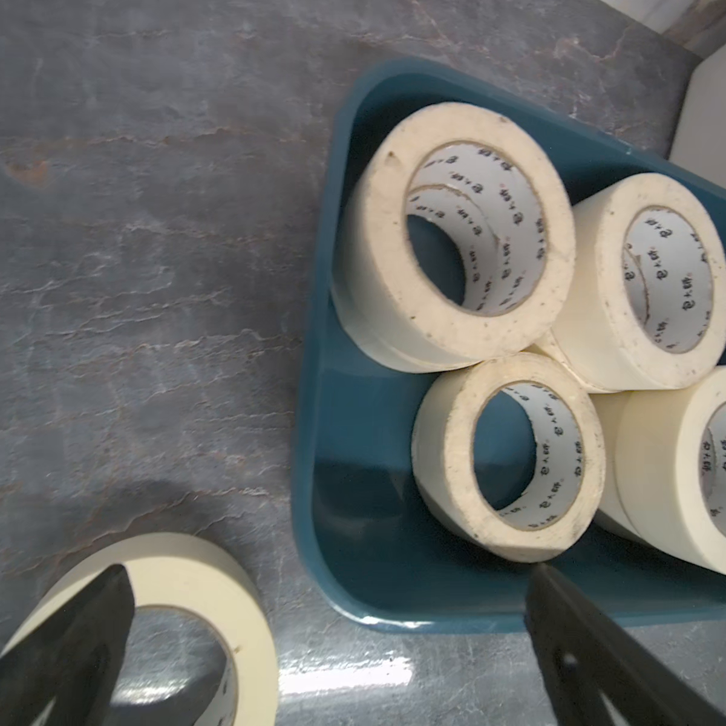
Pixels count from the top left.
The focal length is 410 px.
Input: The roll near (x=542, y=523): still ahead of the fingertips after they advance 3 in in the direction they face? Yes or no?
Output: Yes.
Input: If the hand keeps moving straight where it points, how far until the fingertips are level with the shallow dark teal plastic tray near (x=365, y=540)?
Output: 3.9 in.
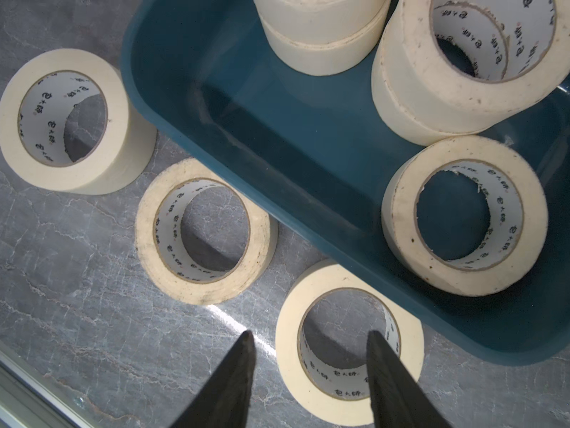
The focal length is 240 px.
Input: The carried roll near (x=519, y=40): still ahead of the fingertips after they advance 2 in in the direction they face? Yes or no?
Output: Yes.
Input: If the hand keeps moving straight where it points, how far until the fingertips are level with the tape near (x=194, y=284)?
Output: 3.4 in.
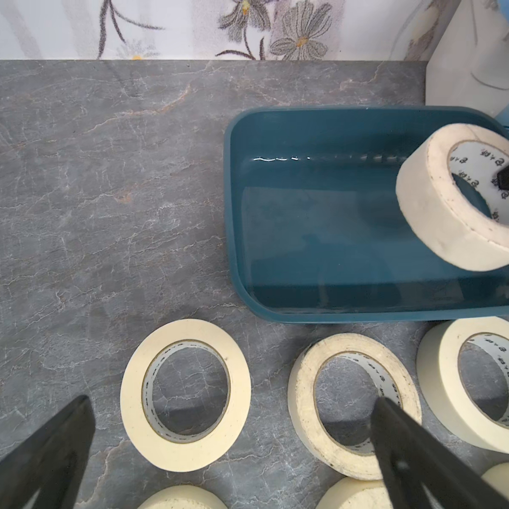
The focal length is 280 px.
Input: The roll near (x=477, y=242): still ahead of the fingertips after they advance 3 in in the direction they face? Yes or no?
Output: Yes.
